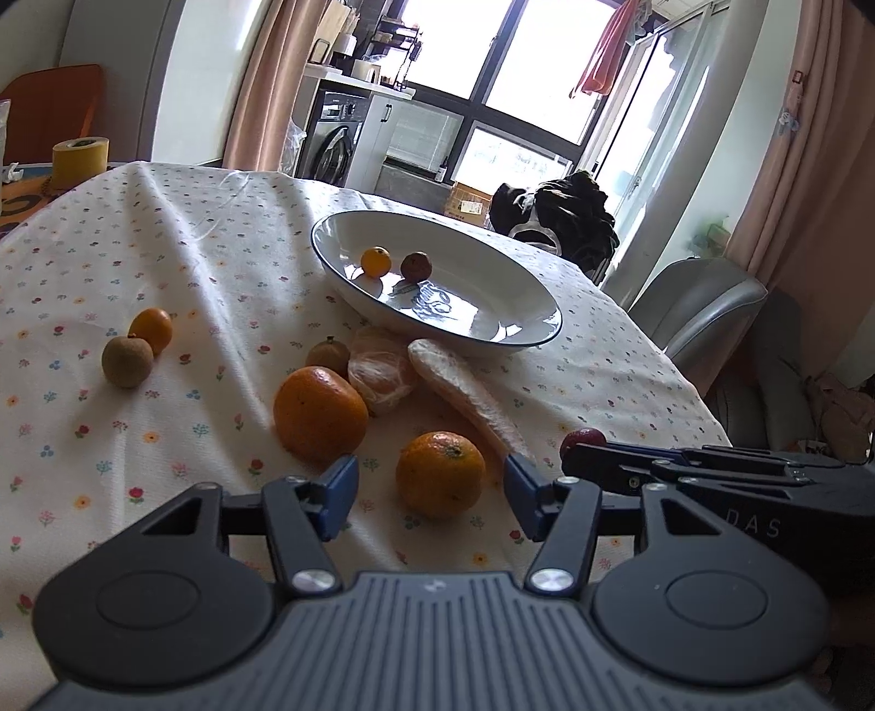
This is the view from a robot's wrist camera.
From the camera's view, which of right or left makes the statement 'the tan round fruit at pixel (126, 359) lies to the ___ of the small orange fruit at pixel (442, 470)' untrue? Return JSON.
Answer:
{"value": "right"}
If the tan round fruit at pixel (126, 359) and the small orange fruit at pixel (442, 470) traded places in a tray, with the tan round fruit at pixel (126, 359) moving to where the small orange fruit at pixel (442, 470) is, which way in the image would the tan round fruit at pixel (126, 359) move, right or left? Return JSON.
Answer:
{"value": "right"}
